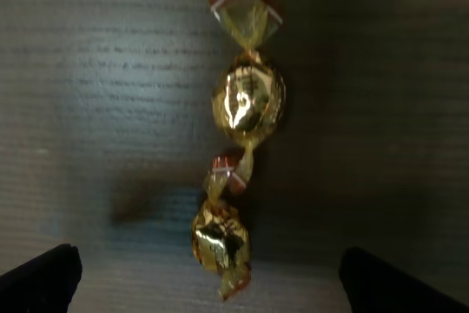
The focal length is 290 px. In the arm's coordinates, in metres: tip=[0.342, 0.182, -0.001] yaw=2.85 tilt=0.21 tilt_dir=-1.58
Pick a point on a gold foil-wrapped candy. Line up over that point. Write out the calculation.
Gold foil-wrapped candy: at (219, 231)
Where the gripper would land: (217, 246)
Offset right in the image ≈ 0.001 m
Offset up in the image ≈ 0.008 m
Image right, in the arm's axes = (cos(yaw), sin(yaw)) = (cos(2.85), sin(2.85)) = (-0.958, 0.287)
Image up, in the arm's axes = (-sin(yaw), cos(yaw)) = (-0.287, -0.958)
Move = offset right × image right + offset up × image up = 0.001 × (-0.958, 0.287) + 0.008 × (-0.287, -0.958) = (-0.003, -0.007) m
New position = tip + move = (0.342, 0.182) + (-0.003, -0.007) = (0.339, 0.175) m
Length of the move = √((-0.003)² + (-0.007)²) = 0.008 m
Lined up to begin with (within 0.02 m)? 0.008 < 0.02, so yes
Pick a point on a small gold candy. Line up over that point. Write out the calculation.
Small gold candy: at (249, 91)
Where the gripper would land: (217, 246)
Offset right in the image ≈ 0.008 m
Offset up in the image ≈ 0.054 m
Image right, in the arm's axes = (cos(yaw), sin(yaw)) = (cos(2.85), sin(2.85)) = (-0.958, 0.287)
Image up, in the arm's axes = (-sin(yaw), cos(yaw)) = (-0.287, -0.958)
Move = offset right × image right + offset up × image up = 0.008 × (-0.958, 0.287) + 0.054 × (-0.287, -0.958) = (-0.023, -0.049) m
New position = tip + move = (0.342, 0.182) + (-0.023, -0.049) = (0.319, 0.133) m
Length of the move = √((-0.023)² + (-0.049)²) = 0.054 m
Lined up to begin with (within 0.02 m)? 0.054 ≥ 0.02, so no
